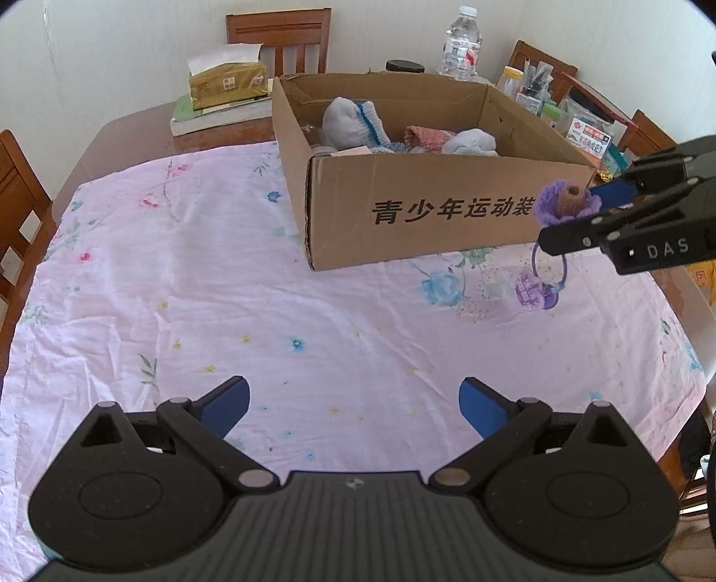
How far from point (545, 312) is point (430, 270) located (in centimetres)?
11.6

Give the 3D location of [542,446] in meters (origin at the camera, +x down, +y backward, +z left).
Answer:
(0.043, -0.080, -0.056)

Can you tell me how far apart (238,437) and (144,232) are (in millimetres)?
231

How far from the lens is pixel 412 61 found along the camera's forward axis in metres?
1.15

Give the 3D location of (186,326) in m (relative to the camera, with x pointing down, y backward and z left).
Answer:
(0.020, -0.232, 0.128)

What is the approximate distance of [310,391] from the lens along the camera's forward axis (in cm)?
21.4

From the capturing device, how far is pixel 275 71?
3.392ft

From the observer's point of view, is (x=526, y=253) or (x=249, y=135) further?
(x=249, y=135)

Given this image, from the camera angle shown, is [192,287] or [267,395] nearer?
[267,395]

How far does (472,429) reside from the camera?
0.20m

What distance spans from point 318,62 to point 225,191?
1047mm

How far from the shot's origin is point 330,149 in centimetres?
30.2

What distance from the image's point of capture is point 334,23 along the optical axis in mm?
958

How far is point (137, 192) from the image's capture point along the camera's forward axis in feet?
1.06

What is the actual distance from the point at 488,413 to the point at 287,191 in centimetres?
30.3

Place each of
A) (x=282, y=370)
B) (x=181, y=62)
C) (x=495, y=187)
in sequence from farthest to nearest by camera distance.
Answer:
(x=181, y=62), (x=495, y=187), (x=282, y=370)

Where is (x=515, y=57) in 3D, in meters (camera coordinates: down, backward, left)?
(-1.138, -1.111, -0.755)

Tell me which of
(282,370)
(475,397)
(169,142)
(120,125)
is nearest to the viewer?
(475,397)

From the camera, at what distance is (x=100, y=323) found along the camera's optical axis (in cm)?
22.1

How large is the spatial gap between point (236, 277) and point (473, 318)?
19.7cm

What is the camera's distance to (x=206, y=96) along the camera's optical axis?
1.389ft

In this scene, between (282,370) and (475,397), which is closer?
(475,397)

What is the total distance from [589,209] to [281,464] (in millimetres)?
248
